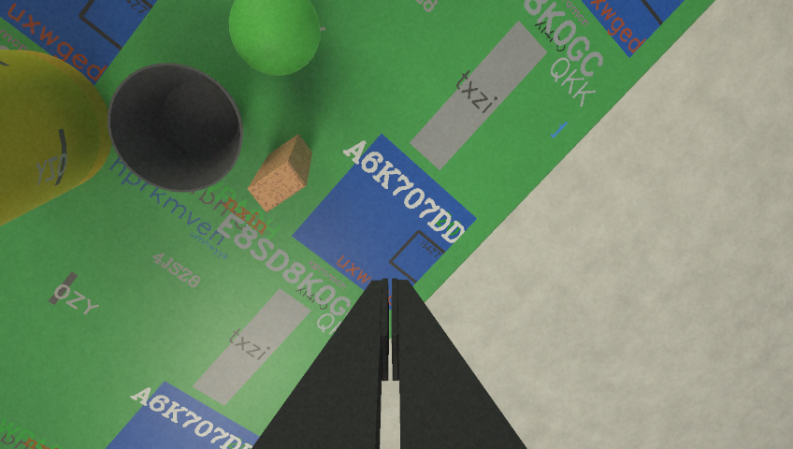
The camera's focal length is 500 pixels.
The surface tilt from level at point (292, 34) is 26°.
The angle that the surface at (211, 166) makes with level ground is 79°.
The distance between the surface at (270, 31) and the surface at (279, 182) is 65 millimeters.
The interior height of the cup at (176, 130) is 42 millimeters.
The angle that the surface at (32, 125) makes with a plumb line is 0°.
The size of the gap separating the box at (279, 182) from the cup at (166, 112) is 10 millimeters.
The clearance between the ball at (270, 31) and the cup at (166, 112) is 15 millimeters.
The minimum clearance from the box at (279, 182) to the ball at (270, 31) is 30 millimeters.
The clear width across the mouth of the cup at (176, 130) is 52 millimeters.
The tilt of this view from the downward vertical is 20°.
